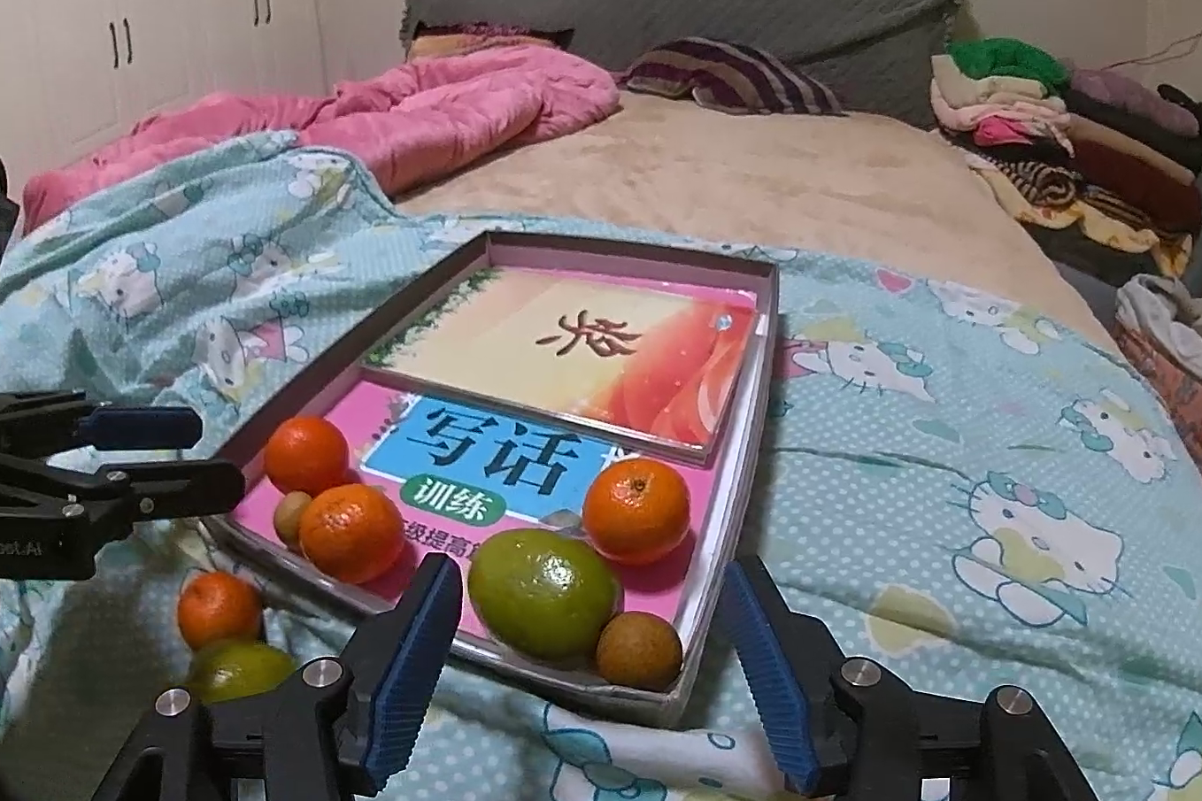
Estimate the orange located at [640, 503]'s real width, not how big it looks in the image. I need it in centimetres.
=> Somewhere near 3.8 centimetres.
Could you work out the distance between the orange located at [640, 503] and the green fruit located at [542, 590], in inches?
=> Looks like 1.9 inches.
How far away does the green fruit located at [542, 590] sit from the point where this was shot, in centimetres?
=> Depth: 15.4 centimetres.
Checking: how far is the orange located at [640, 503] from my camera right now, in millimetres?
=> 185 millimetres.
